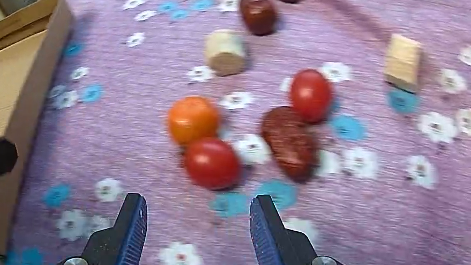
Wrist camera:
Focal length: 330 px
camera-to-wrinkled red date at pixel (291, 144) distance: 17 centimeters.
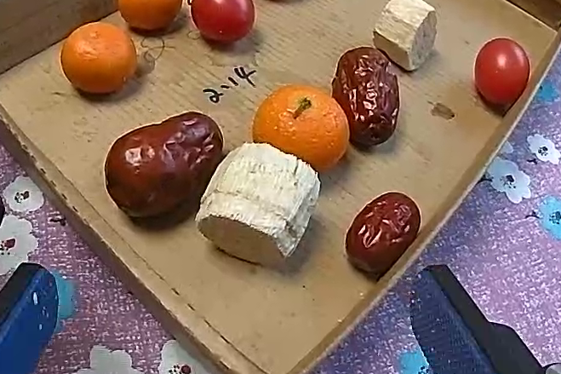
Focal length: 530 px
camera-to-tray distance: 16 centimeters.
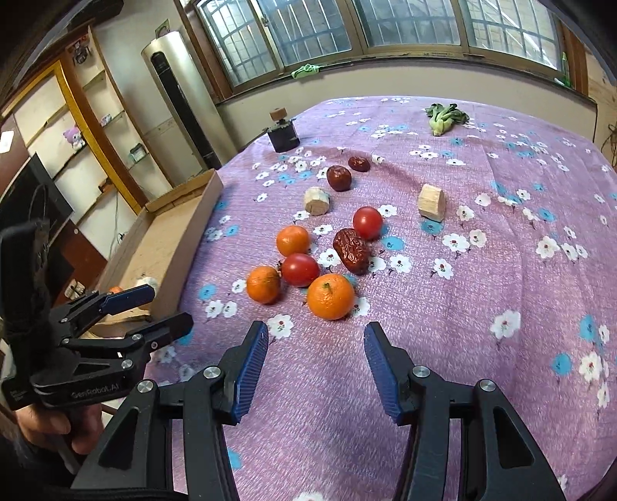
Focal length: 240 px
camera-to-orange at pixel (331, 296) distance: 17 centimeters.
